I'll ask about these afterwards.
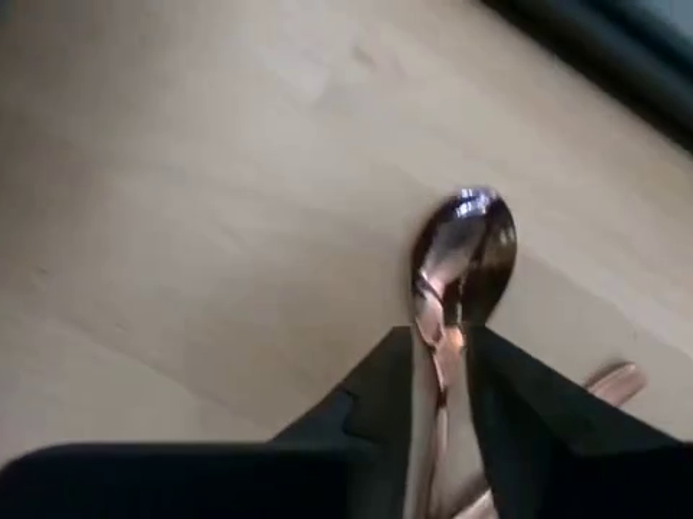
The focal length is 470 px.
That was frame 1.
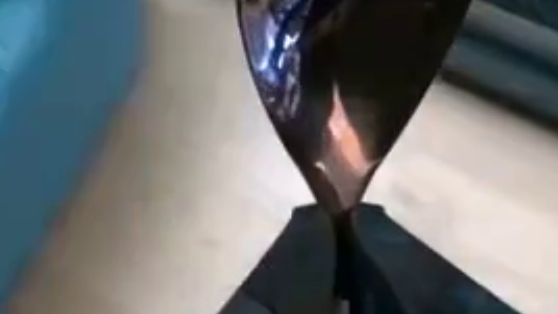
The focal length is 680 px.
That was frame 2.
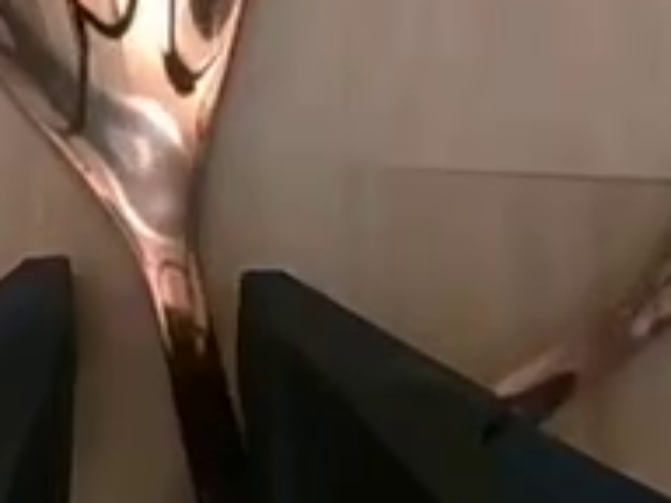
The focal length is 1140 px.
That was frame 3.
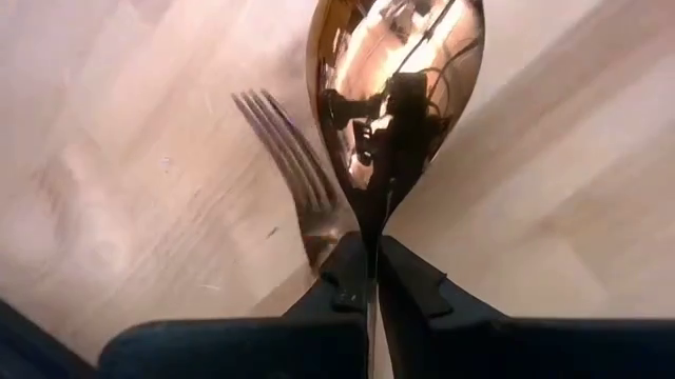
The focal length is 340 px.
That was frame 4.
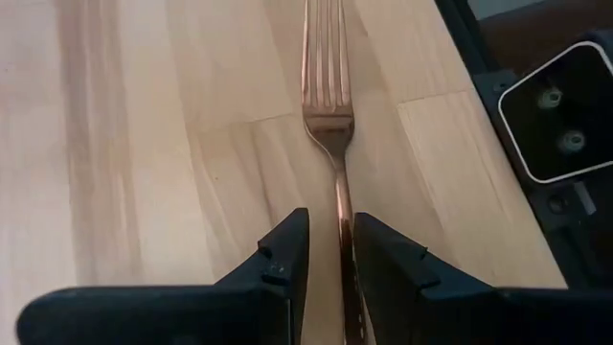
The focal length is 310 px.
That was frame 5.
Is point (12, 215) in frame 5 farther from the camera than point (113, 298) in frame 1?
No.
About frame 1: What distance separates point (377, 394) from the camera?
7.1 cm.
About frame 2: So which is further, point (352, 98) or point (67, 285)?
Point (67, 285).
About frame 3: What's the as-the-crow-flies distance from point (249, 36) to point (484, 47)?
2.5 cm.
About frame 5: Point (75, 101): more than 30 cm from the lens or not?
No.
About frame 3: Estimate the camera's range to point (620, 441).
12.6 cm.
